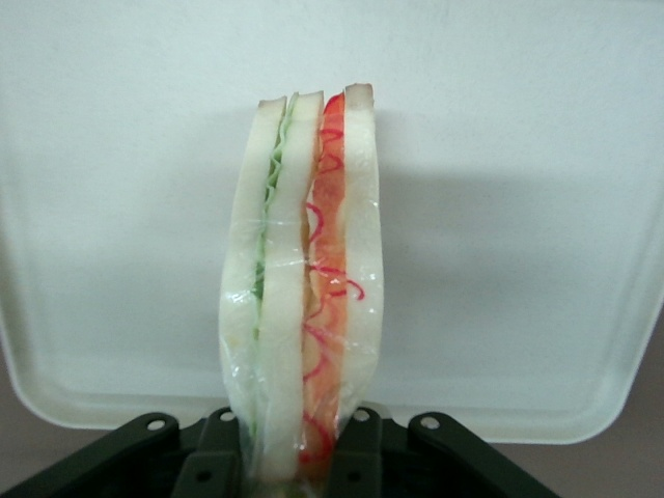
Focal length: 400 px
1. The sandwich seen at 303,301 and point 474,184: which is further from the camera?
Point 474,184 is deeper.
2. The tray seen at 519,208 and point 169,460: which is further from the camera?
The tray seen at 519,208 is deeper.
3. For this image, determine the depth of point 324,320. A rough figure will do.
It's roughly 11 cm from the lens.
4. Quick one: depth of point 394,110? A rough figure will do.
20 cm, roughly.
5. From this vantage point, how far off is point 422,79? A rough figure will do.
Its depth is about 20 cm.
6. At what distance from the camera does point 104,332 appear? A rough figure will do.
It's about 24 cm away.
